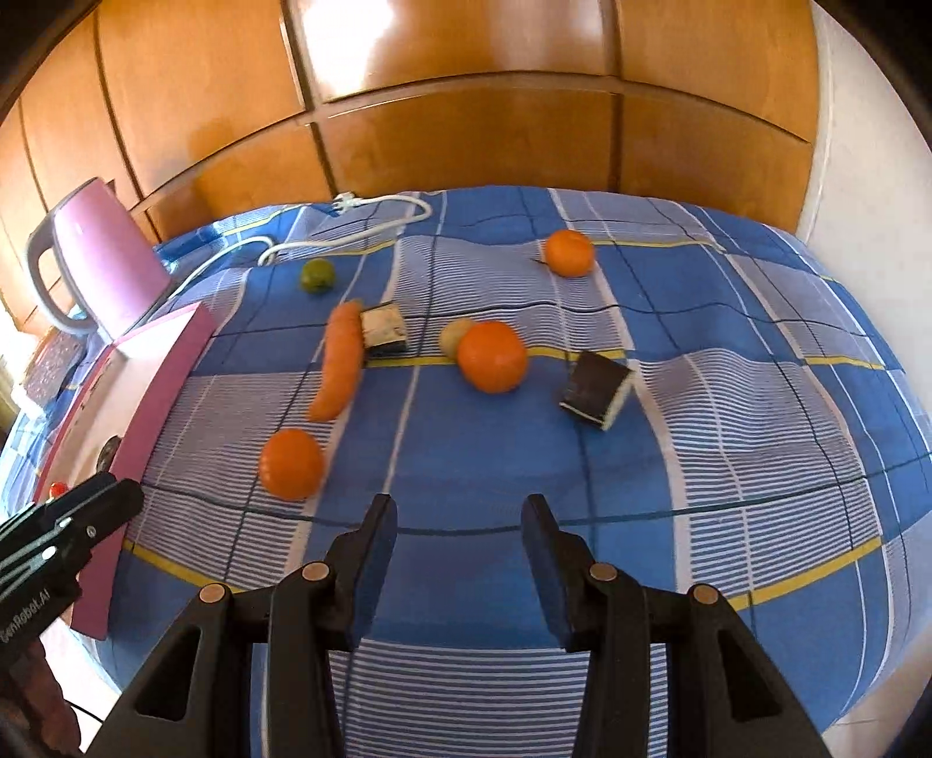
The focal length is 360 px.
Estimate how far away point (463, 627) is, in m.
0.119
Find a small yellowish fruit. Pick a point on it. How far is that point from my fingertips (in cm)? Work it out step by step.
Where the fingertips would meet: at (460, 506), depth ≈ 12.9 cm
Small yellowish fruit: at (455, 337), depth ≈ 20.6 cm
Ahead = object depth − fingertip depth = 20.6 − 12.9 = 7.7 cm
Right of the fingertips ≈ -0.3 cm
Down from the fingertips ≈ -7.7 cm
Distance = √(ahead² + right² + down²) = √(7.7² + (-0.3)² + (-7.7)²) = 10.9 cm
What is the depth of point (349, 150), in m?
0.375
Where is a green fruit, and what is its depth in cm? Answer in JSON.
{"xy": [318, 276], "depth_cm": 27.9}
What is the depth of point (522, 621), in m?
0.118
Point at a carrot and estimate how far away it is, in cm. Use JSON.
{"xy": [338, 367], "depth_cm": 20.1}
